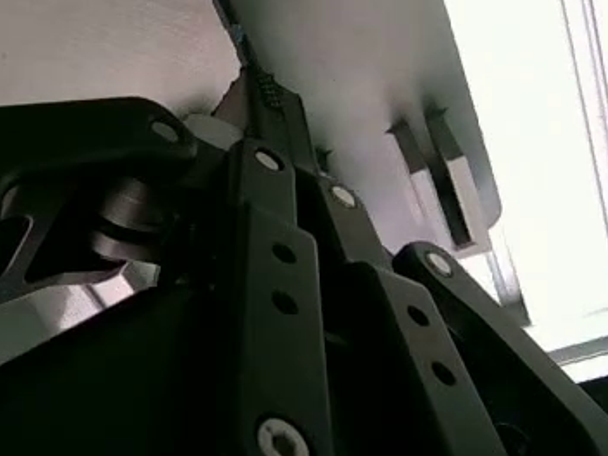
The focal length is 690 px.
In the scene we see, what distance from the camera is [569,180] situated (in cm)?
22.9

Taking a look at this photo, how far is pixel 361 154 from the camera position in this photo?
0.690 feet

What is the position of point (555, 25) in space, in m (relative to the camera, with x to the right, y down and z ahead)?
(0.070, -0.057, 0.196)

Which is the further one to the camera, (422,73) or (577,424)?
(422,73)

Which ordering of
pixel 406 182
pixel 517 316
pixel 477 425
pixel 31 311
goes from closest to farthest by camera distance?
pixel 477 425, pixel 406 182, pixel 31 311, pixel 517 316

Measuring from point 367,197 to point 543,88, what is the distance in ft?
0.20

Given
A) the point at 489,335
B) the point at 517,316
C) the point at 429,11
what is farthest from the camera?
the point at 517,316

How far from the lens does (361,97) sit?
19.9cm

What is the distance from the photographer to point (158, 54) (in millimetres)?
185

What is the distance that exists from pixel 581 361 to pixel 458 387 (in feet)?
0.69

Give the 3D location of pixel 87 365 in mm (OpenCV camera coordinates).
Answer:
(-23, 15, 72)

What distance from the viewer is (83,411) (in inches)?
2.66

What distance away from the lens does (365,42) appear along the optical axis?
0.618 feet

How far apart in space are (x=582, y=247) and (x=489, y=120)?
6.5 centimetres

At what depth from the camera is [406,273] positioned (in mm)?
128

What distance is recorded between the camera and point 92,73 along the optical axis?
18.6cm

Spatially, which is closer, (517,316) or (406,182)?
(406,182)

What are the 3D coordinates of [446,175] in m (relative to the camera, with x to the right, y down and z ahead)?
(0.039, -0.015, 0.198)

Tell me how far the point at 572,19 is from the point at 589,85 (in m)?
0.02

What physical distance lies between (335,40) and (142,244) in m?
0.10

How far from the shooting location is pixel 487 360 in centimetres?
11.5

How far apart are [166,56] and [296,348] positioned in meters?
0.13
